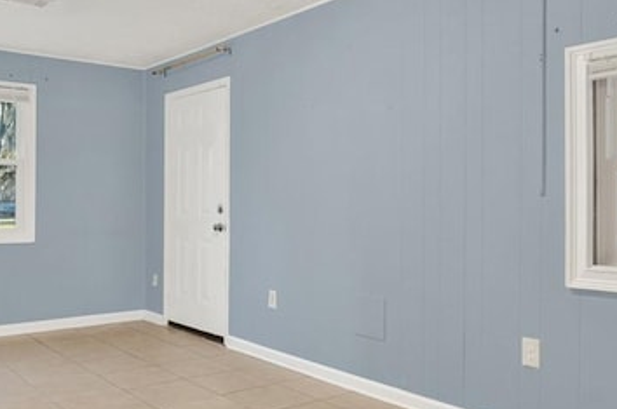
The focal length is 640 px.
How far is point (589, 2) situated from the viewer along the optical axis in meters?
2.75

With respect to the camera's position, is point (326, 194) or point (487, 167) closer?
point (487, 167)

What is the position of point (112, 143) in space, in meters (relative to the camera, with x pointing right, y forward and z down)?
(-1.80, 5.74, -0.56)

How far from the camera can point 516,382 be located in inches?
117

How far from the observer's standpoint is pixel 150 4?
3.99 m

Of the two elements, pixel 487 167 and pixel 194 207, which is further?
pixel 194 207

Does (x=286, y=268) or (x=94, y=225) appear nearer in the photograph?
(x=286, y=268)

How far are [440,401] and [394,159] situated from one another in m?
1.29

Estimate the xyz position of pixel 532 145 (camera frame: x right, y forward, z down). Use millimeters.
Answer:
(1001, 2929, -267)

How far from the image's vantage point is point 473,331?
124 inches

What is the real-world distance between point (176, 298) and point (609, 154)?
12.4 ft

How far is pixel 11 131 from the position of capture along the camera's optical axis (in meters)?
5.23

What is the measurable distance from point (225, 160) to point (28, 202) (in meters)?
1.78

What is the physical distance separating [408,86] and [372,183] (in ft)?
1.92

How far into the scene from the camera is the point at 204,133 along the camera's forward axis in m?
5.14

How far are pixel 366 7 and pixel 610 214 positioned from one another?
178 cm

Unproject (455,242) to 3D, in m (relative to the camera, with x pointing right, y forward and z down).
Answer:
(0.73, 3.23, 0.19)

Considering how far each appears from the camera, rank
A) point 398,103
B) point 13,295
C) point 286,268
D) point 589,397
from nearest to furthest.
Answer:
point 589,397 < point 398,103 < point 286,268 < point 13,295

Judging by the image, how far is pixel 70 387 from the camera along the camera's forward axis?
3.73 meters

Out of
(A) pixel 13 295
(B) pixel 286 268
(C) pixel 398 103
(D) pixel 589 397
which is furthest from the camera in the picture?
(A) pixel 13 295

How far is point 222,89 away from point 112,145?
142 cm

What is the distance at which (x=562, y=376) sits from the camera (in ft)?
9.24

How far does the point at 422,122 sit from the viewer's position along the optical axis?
3400mm
